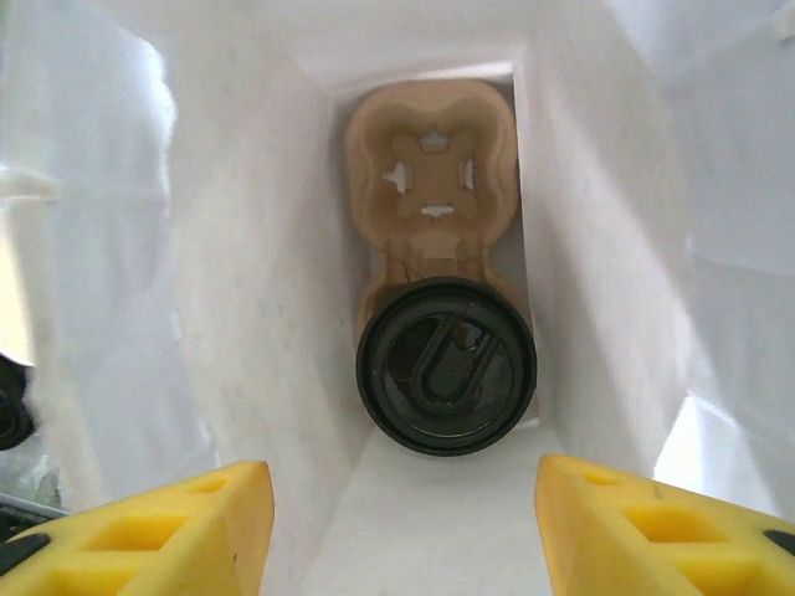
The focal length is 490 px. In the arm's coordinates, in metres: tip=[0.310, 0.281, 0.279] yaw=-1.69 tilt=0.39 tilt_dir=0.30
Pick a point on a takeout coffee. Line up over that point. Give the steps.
Takeout coffee: at (449, 366)
Spot straight below the gripper: (449, 349)
Error right in the image ~ 0.000 m
Error up in the image ~ -0.008 m
Image right, in the arm's axes = (cos(yaw), sin(yaw)) = (cos(-1.69), sin(-1.69)) = (-0.119, -0.993)
Image up, in the arm's axes = (-sin(yaw), cos(yaw)) = (0.993, -0.119)
Move = error right * image right + error up * image up = 0.000 * (-0.119, -0.993) + (-0.008) * (0.993, -0.119) = (-0.008, 0.001) m
Goal = tip + move = (0.310, 0.281) + (-0.008, 0.001) = (0.302, 0.282) m
Distance to move = sqrt((-0.008)**2 + 0.001**2) = 0.008 m
Lined up already (within 0.02 m)? 0.008 < 0.02, so yes
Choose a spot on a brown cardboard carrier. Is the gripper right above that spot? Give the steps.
Brown cardboard carrier: at (431, 163)
Spot straight below the gripper: (449, 349)
Error right in the image ~ -0.019 m
Error up in the image ~ 0.106 m
Image right, in the arm's axes = (cos(yaw), sin(yaw)) = (cos(-1.69), sin(-1.69)) = (-0.119, -0.993)
Image up, in the arm's axes = (-sin(yaw), cos(yaw)) = (0.993, -0.119)
Move = error right * image right + error up * image up = -0.019 * (-0.119, -0.993) + 0.106 * (0.993, -0.119) = (0.108, 0.006) m
Goal = tip + move = (0.310, 0.281) + (0.108, 0.006) = (0.418, 0.287) m
Distance to move = sqrt(0.108**2 + 0.006**2) = 0.108 m
Lined up (within 0.02 m)? 0.108 >= 0.02, so no
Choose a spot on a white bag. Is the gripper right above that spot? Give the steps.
White bag: at (224, 250)
Spot straight below the gripper: (449, 349)
Error right in the image ~ -0.075 m
Error up in the image ~ 0.046 m
Image right, in the arm's axes = (cos(yaw), sin(yaw)) = (cos(-1.69), sin(-1.69)) = (-0.119, -0.993)
Image up, in the arm's axes = (-sin(yaw), cos(yaw)) = (0.993, -0.119)
Move = error right * image right + error up * image up = -0.075 * (-0.119, -0.993) + 0.046 * (0.993, -0.119) = (0.055, 0.069) m
Goal = tip + move = (0.310, 0.281) + (0.055, 0.069) = (0.365, 0.350) m
Distance to move = sqrt(0.055**2 + 0.069**2) = 0.088 m
Lined up (within 0.02 m)? 0.088 >= 0.02, so no
